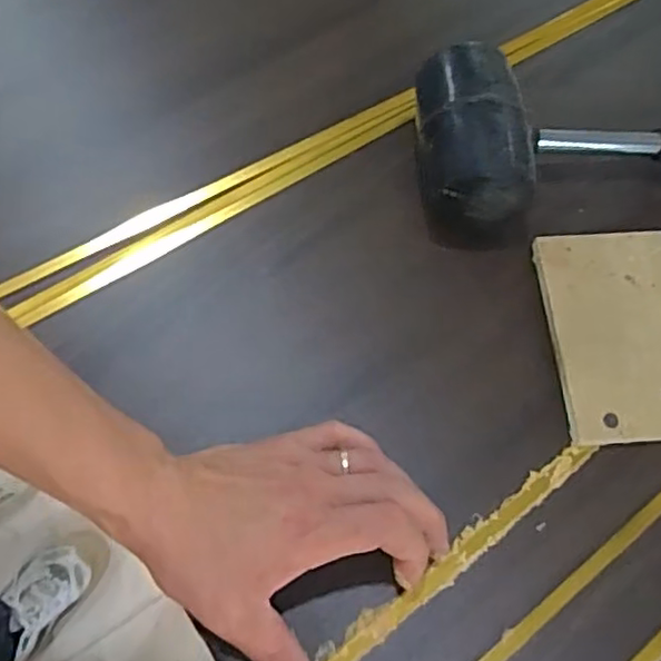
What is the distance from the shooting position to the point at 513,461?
425 millimetres

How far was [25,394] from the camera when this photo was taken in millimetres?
310

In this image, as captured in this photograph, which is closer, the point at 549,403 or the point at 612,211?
the point at 549,403

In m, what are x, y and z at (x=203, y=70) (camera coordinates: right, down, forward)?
(-0.097, -0.199, 0.528)

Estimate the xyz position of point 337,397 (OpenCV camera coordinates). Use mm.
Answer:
(5, 41, 440)

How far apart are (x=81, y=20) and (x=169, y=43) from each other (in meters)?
0.072

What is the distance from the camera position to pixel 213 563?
34.8 centimetres

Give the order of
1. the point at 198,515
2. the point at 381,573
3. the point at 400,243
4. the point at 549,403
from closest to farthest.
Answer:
the point at 198,515
the point at 381,573
the point at 549,403
the point at 400,243

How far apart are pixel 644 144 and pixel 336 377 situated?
10.50 inches

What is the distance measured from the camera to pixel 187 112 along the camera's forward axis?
512 millimetres

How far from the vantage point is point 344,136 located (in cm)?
50.9

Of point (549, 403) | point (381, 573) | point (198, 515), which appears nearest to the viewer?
point (198, 515)

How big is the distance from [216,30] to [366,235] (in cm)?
21.5

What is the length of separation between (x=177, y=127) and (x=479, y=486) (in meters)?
0.323

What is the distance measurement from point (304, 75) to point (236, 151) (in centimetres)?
8.4

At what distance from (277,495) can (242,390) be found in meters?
0.093

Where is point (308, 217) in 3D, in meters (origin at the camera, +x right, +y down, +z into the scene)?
(-0.015, -0.079, 0.486)

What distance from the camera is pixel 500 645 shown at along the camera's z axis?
386 millimetres

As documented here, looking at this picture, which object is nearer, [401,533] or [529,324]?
[401,533]

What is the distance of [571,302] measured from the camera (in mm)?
457

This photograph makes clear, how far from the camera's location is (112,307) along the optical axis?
1.475 feet

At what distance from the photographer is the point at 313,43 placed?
0.536m

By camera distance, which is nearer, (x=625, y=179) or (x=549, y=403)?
(x=549, y=403)
